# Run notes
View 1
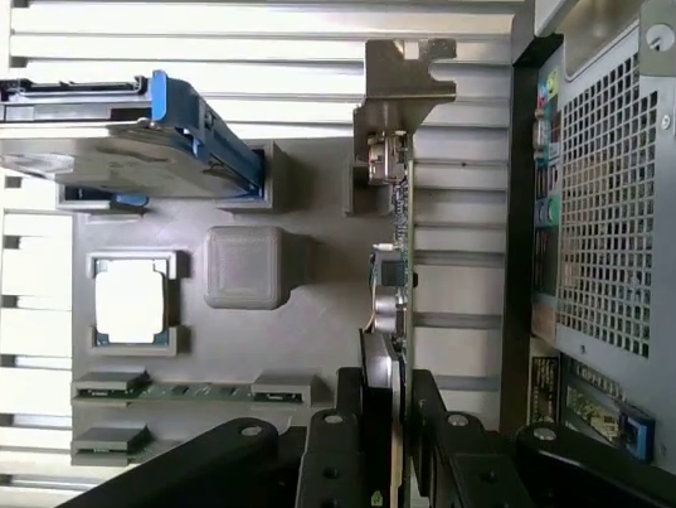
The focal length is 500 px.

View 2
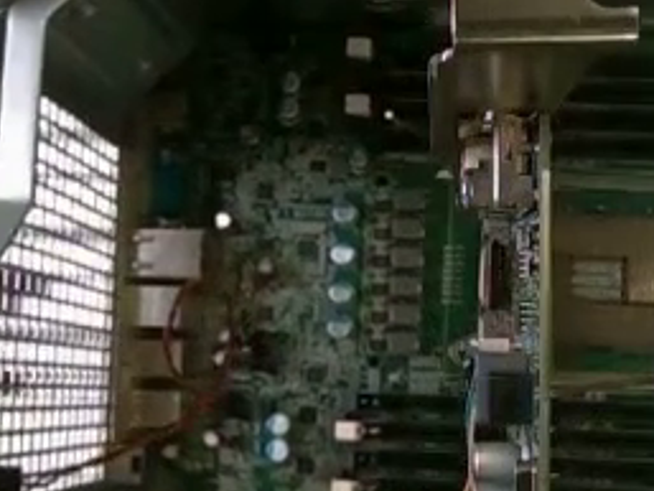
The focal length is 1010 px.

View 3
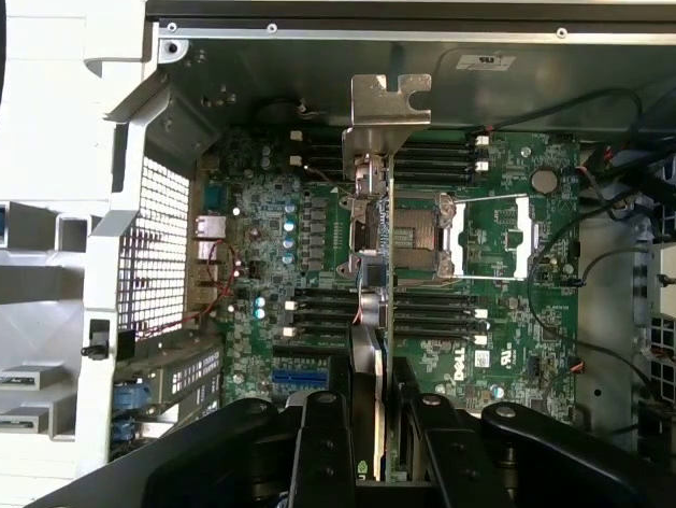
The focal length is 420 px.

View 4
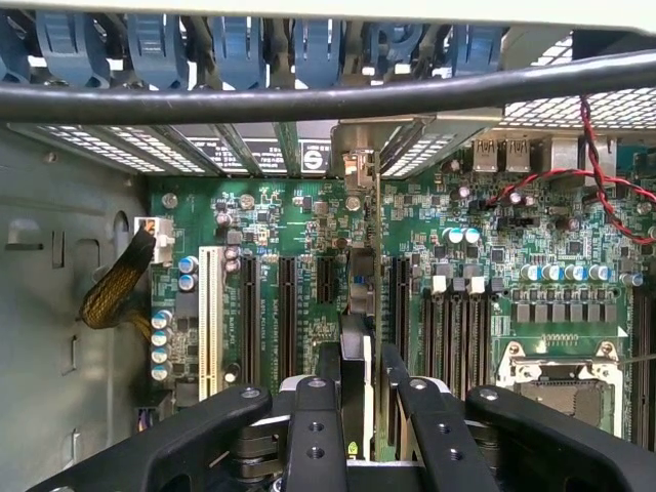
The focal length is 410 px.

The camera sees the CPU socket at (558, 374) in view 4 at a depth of 22.9cm.
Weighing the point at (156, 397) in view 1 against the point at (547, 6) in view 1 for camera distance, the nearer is the point at (547, 6) in view 1.
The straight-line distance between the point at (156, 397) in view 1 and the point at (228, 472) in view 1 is 22.5cm.
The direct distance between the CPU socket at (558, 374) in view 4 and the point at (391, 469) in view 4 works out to 19.3cm.
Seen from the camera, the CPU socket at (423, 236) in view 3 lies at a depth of 34.0cm.
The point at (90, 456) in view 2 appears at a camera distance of 31.7cm.
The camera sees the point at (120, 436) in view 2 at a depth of 34.0cm.
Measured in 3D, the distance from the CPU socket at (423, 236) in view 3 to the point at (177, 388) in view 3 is 21.0cm.
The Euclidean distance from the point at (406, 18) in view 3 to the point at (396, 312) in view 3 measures 20.9cm.
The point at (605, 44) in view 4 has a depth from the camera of 9.1cm.
